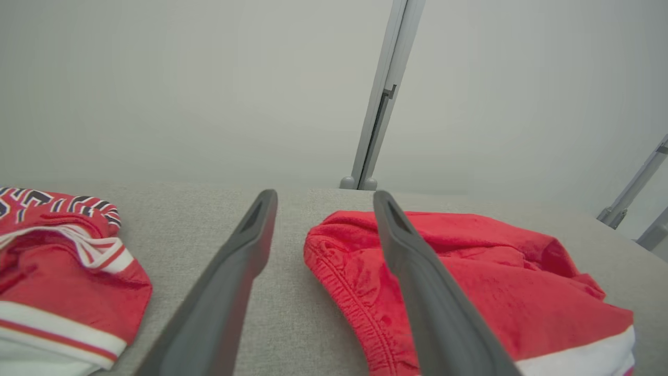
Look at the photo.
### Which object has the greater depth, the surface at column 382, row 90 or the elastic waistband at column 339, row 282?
The surface at column 382, row 90.

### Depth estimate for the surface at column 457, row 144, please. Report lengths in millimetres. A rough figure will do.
~729 mm.

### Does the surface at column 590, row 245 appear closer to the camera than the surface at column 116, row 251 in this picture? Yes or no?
No.

